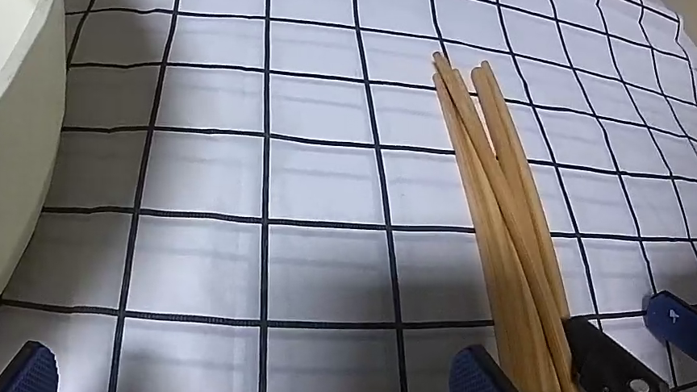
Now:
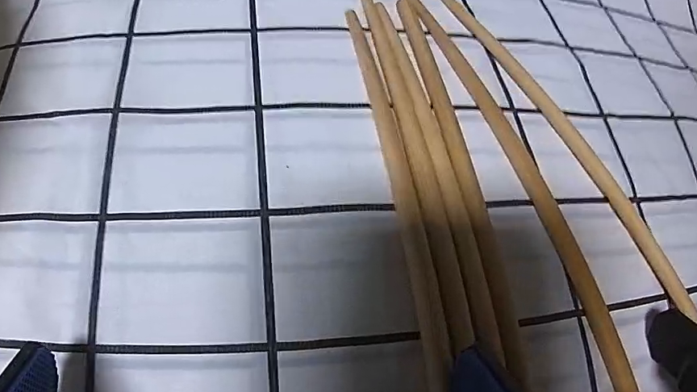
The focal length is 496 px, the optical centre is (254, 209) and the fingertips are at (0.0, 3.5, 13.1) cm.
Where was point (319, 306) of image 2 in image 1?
[428, 297]
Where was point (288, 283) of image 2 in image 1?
[406, 279]
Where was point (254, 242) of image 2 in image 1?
[382, 248]
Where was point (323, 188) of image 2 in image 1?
[427, 213]
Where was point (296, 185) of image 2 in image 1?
[408, 209]
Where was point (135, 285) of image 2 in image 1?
[296, 276]
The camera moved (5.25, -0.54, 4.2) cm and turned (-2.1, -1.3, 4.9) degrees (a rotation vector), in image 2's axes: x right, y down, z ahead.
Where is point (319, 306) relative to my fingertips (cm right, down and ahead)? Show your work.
Match in image 1: (428, 297)
Lens distortion: too large to triangulate
Depth by eye ≈ 12.9 cm
Right of the camera = (x - centre x) × depth / focal length = (319 - 254) × 12.9 / 496 = 1.7 cm
Down from the camera = (y - centre y) × depth / focal length = (306 - 209) × 12.9 / 496 = 2.5 cm
Offset = (right, down, depth) - fingertips = (1.7, 2.5, 12.9) - (0.0, 3.5, 13.1) = (1.7, -1.0, -0.2) cm
Between the fingers? yes
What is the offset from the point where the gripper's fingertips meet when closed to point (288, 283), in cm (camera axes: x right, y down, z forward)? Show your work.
Match in image 1: (406, 279)
Lens distortion: small
Without the rotation = (406, 279) rotated by (2.1, 1.3, -4.9) degrees = (422, 247)
Disparity in x = 422 - 288 = 134 px
Pixels from centre = 422 - 254 = 168 px
Depth = (focal length × move right - pixels from centre × move ahead) / disparity = (496 × 5.25 - 168 × 4.2) / 134 = (2604 - 705.6) / 134 = 1898.4 / 134 = 14.2 cm
Right of the camera = (x - centre x) × depth / focal length = (288 - 254) × 14.2 / 496 = 1.0 cm
Down from the camera = (y - centre y) × depth / focal length = (283 - 209) × 14.2 / 496 = 2.1 cm
Offset = (right, down, depth) - fingertips = (1.0, 2.1, 14.2) - (0.0, 3.5, 13.1) = (1.0, -1.4, 1.1) cm
Between the fingers? maybe
